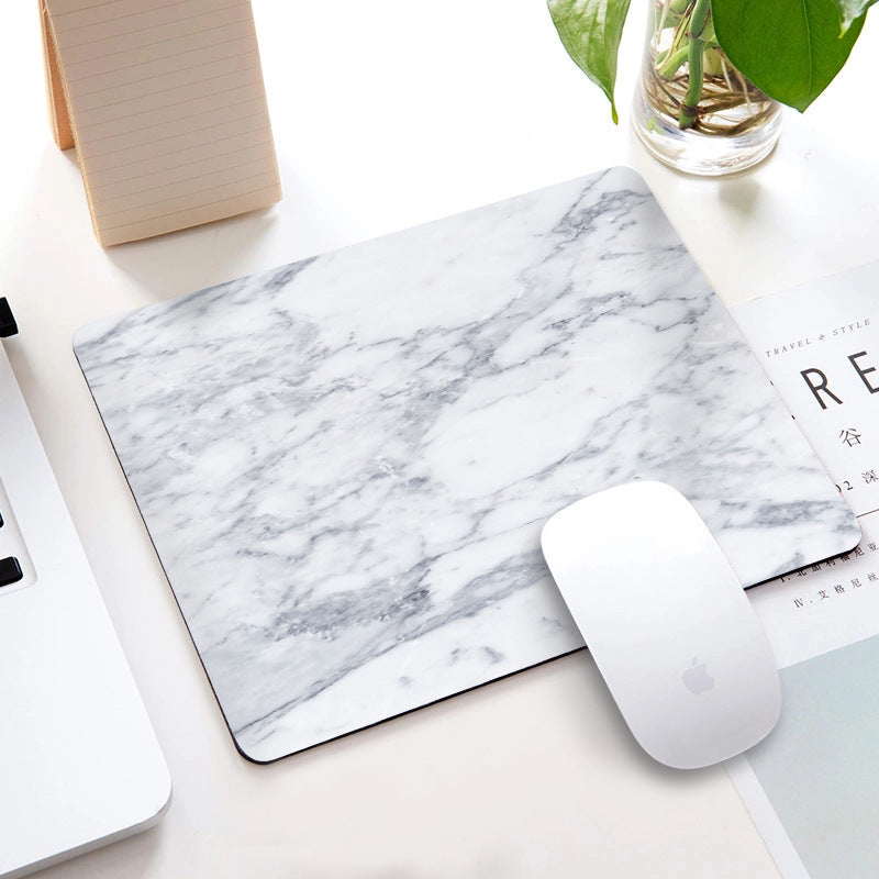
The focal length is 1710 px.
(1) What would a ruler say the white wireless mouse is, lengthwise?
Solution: I'd say 10.6 cm.
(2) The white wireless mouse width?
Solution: Best guess: 5.9 cm.
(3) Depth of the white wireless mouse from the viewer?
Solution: Depth: 61.4 cm.
